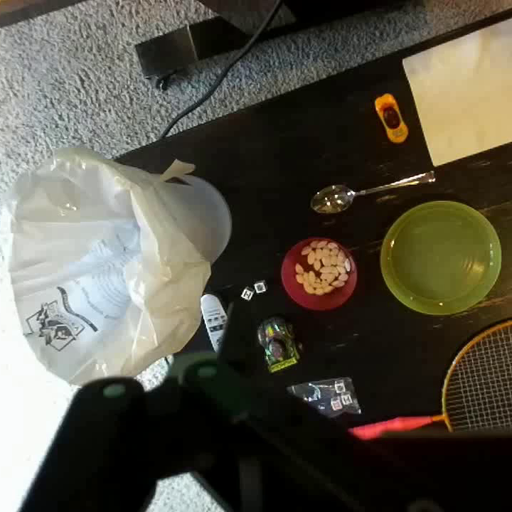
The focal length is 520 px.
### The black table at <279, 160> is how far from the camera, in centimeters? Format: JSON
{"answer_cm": 83.3}

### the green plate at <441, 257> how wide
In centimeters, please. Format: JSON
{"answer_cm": 18.7}

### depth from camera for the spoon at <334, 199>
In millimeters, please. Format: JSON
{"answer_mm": 835}

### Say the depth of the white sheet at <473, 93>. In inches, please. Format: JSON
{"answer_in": 30.2}

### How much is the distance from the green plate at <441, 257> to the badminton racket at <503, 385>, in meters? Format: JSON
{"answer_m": 0.233}

